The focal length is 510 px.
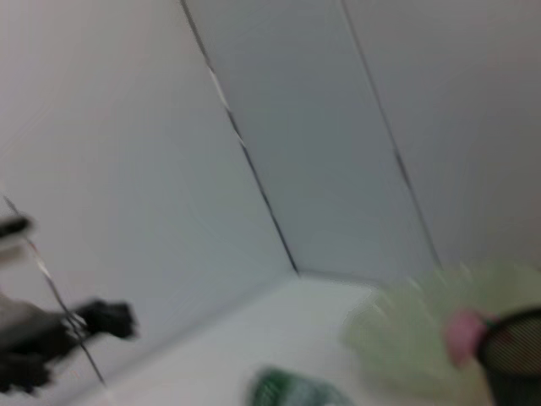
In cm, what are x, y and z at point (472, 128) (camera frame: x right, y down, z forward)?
(20.4, -7.9, 53.4)

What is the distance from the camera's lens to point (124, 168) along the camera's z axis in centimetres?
88.8

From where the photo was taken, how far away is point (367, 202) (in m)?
0.740

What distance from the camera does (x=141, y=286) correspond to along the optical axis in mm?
899

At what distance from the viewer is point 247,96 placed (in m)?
0.895

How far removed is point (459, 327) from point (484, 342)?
14.4 centimetres

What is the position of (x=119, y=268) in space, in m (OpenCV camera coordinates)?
(-0.269, 0.111, 0.882)

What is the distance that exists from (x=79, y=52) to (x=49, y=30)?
55 millimetres

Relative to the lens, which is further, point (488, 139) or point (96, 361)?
point (96, 361)

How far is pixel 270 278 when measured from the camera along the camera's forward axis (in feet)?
3.310

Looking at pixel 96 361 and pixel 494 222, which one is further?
pixel 96 361

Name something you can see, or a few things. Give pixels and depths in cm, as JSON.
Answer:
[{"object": "bottle", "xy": [292, 392], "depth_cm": 50.5}, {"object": "plate", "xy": [414, 331], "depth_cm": 59.0}, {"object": "pen holder", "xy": [517, 356], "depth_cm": 38.2}]

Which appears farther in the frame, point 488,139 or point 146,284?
point 146,284

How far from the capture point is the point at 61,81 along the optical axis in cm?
84.7

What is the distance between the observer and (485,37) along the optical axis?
1.577 ft

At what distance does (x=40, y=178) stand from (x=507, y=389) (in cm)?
74.4

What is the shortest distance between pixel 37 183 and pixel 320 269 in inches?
19.87

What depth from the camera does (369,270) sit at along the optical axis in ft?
2.663
